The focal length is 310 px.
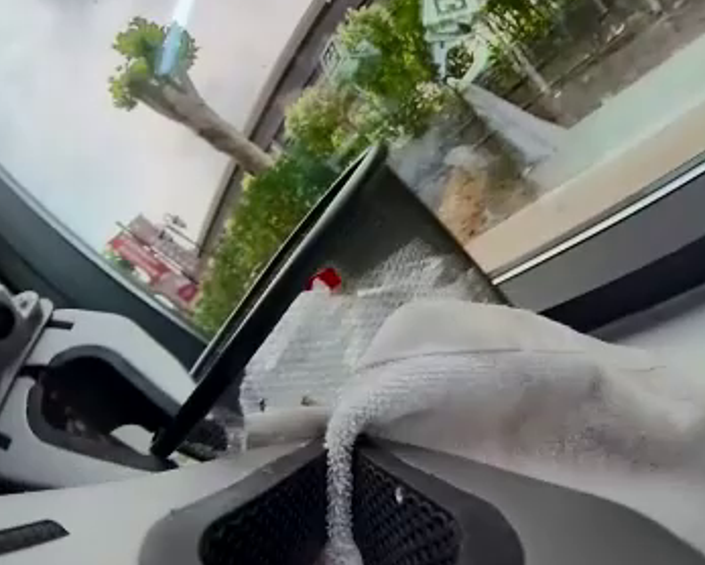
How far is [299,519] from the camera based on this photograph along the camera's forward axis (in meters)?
0.08

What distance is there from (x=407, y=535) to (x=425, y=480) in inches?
0.66

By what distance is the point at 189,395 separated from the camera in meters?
0.11

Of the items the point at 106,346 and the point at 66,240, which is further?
the point at 66,240

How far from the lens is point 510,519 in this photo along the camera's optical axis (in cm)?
5.4

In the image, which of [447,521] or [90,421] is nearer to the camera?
[447,521]

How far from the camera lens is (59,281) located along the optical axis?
0.51m

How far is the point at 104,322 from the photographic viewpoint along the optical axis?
12.6 centimetres

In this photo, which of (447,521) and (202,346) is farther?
(202,346)

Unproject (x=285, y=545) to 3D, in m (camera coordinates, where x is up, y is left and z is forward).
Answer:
(-0.076, 0.018, 0.070)

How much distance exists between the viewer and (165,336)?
61.8 cm

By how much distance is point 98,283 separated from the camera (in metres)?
0.56

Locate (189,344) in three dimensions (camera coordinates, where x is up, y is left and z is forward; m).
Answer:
(-0.143, 0.373, 0.642)

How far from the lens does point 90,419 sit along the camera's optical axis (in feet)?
0.38

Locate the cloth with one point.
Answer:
(549,383)

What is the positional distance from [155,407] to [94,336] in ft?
0.15

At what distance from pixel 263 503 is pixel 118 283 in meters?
0.73
